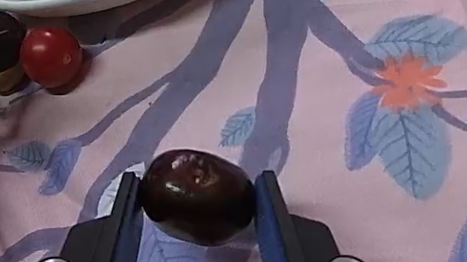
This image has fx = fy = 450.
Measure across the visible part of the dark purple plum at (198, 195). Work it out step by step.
Physical span ≈ 2.5 cm
Edges: (183, 240), (213, 154)
Apparent span = √((213 - 183)² + (240 - 154)²) = 91 px
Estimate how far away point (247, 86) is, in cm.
18.2
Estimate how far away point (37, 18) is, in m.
0.26
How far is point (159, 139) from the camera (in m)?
0.18
